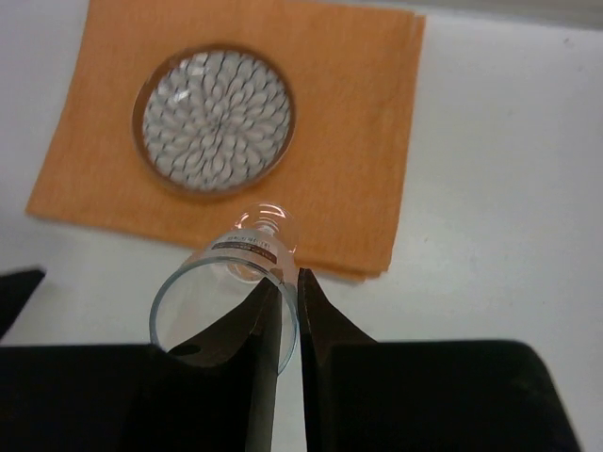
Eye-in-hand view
Q: Estimate the distance between the camera and pixel (120, 272). Answer in metres.
A: 0.460 m
Q: Between pixel (262, 298) and pixel (541, 282), which is nearer the lens?
A: pixel (262, 298)
Q: Work out how far pixel (89, 295) is from the camera's viewpoint. Answer in metres.
A: 0.456 m
Q: Camera-to-pixel (60, 277) range? Answer in metres.
A: 0.461 m
Q: So how far is pixel (541, 282) from pixel (395, 223)? Answer in metres.
A: 0.191 m
Q: How far does pixel (262, 298) sit from pixel (60, 277)? Answer in metres.
A: 0.460 m
Q: What's the camera's distance to pixel (379, 313)? Answer in metres.
A: 0.442 m
Q: Please compute the straight-line distance between pixel (379, 313) and pixel (120, 272). Answer in metres.
A: 0.322 m
